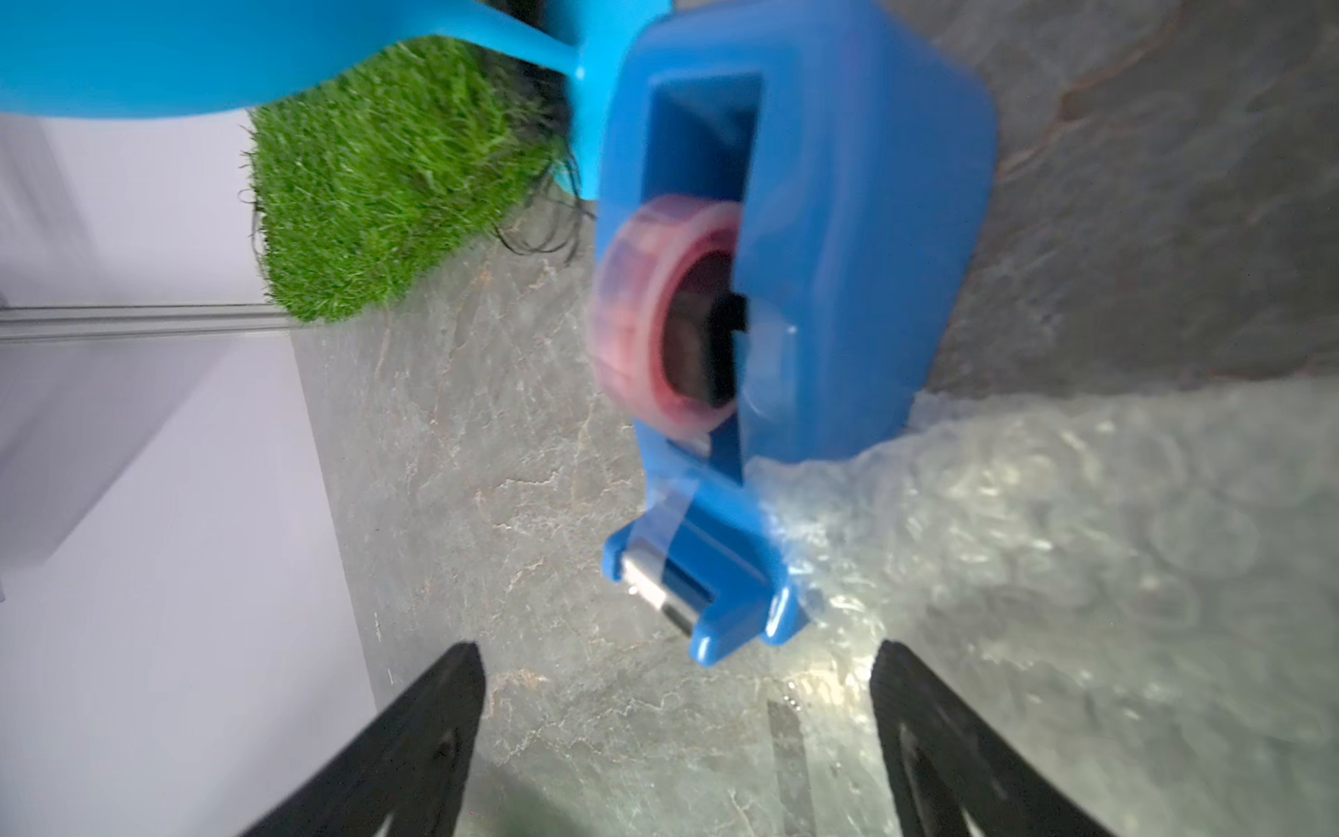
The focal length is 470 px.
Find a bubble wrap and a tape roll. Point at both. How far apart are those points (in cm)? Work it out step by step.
Bubble wrap: pixel (1095, 550), depth ≈ 8.4 cm
Tape roll: pixel (662, 277), depth ≈ 7.3 cm
Difference across the image ≈ 8.8 cm
Depth difference = 8.4 − 7.3 = 1.1 cm
Straight-line distance = √(difference across the image² + depth difference²) = √(8.8² + 1.1²) = 8.9 cm
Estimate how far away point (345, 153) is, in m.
0.220
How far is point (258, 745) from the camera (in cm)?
61.8
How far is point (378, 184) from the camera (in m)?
0.203
